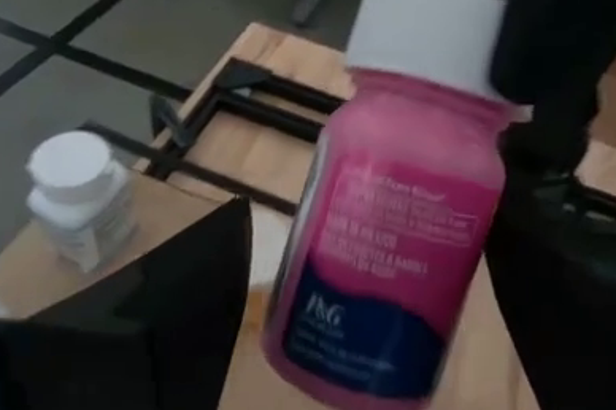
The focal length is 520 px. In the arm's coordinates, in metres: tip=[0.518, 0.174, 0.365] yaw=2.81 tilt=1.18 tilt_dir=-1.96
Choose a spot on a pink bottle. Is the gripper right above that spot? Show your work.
Pink bottle: at (408, 174)
Going straight down, the gripper lands at: (376, 227)
Gap right in the image ≈ 0.000 m
Gap up in the image ≈ -0.007 m, after correcting for the viewing angle (in raw pixels, the point is above the landing spot)
Image right, in the arm's axes = (cos(yaw), sin(yaw)) = (cos(2.81), sin(2.81)) = (-0.946, 0.326)
Image up, in the arm's axes = (-sin(yaw), cos(yaw)) = (-0.326, -0.946)
Move = gap right * image right + gap up * image up = 0.000 * (-0.946, 0.326) + (-0.007) * (-0.326, -0.946) = (0.002, 0.007) m
New position = tip + move = (0.518, 0.174) + (0.002, 0.007) = (0.520, 0.181) m
Length of the move = sqrt(0.002^2 + 0.007^2) = 0.007 m
Lined up (within 0.02 m)? 0.007 < 0.02, so yes
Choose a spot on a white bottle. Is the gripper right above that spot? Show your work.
White bottle: at (80, 196)
Going straight down, the gripper lands at: (376, 227)
Gap right in the image ≈ -0.123 m
Gap up in the image ≈ 0.110 m
Image right, in the arm's axes = (cos(yaw), sin(yaw)) = (cos(2.81), sin(2.81)) = (-0.946, 0.326)
Image up, in the arm's axes = (-sin(yaw), cos(yaw)) = (-0.326, -0.946)
Move = gap right * image right + gap up * image up = -0.123 * (-0.946, 0.326) + 0.110 * (-0.326, -0.946) = (0.080, -0.144) m
New position = tip + move = (0.518, 0.174) + (0.080, -0.144) = (0.598, 0.030) m
Length of the move = sqrt(0.080^2 + (-0.144)^2) = 0.165 m
Lined up (within 0.02 m)? 0.165 >= 0.02, so no
